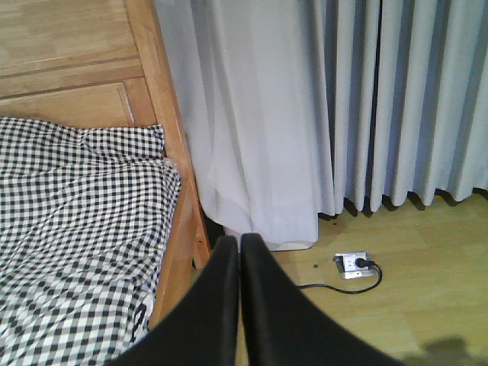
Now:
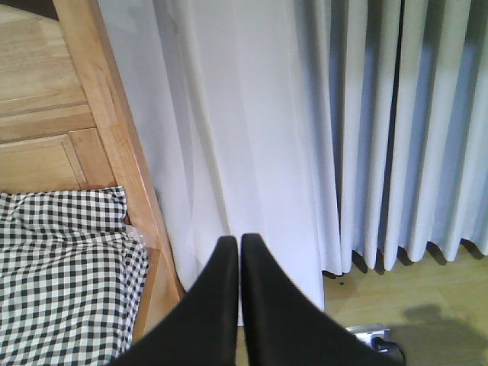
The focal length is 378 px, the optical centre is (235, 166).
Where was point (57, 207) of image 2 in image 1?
[113, 138]
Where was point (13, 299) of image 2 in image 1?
[88, 192]
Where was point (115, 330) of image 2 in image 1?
[162, 212]
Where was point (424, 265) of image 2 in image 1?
[405, 210]
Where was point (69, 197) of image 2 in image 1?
[122, 131]
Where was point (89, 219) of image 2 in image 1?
[137, 148]
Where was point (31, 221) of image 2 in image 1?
[95, 147]
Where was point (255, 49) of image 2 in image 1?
[265, 18]
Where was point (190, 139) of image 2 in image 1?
[213, 92]
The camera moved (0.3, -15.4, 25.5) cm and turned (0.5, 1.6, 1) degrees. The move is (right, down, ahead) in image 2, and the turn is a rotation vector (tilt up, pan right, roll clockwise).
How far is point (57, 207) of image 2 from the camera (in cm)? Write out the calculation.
In image 1: (113, 138)
Lens distortion: small
Without the rotation = (113, 138) rotated by (-0.5, -1.6, -1) degrees = (101, 143)
Disparity in y = 143 - 207 = -64 px
Pixels from centre = 143 - 166 = -23 px
Depth = (focal length * move down - pixels from centre * move ahead) / disparity = (378 * (-15.4) - (-23) * 25.5) / (-64) = (-5821.2 - (-586.5)) / (-64) = -5234.7 / (-64) = 81.8 cm
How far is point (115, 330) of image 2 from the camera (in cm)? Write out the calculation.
In image 1: (162, 212)
Lens distortion: small
Without the rotation = (162, 212) rotated by (-0.5, -1.6, -1) degrees = (152, 217)
Disparity in y = 217 - 330 = -113 px
Pixels from centre = 217 - 166 = 51 px
Depth = (focal length * move down - pixels from centre * move ahead) / disparity = (378 * (-15.4) - 51 * 25.5) / (-113) = (-5821.2 - 1300.5) / (-113) = -7121.7 / (-113) = 63.0 cm
